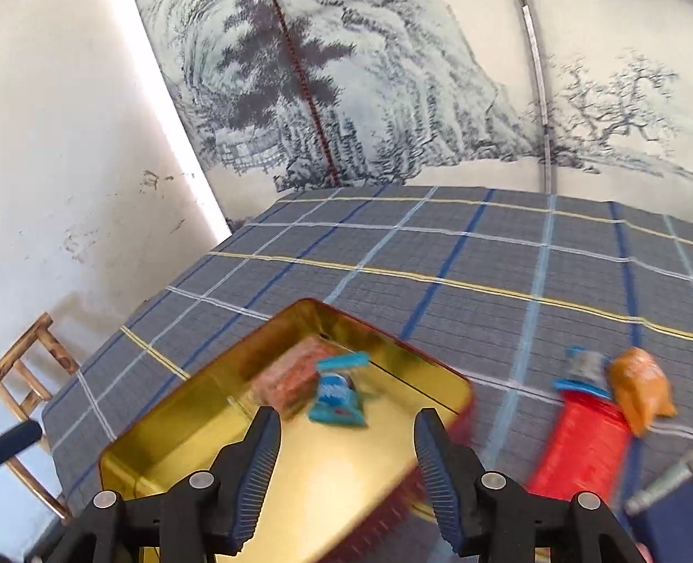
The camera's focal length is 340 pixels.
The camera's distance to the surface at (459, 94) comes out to 571 millimeters.
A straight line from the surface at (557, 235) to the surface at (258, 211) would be 867 millimeters long.
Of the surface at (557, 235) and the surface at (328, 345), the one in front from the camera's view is the surface at (328, 345).
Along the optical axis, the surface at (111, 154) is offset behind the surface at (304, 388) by 567 millimeters.
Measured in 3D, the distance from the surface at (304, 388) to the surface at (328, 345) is 43 millimeters.
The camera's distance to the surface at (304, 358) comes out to 273 millimeters.
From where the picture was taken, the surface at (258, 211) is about 1029 millimeters away.
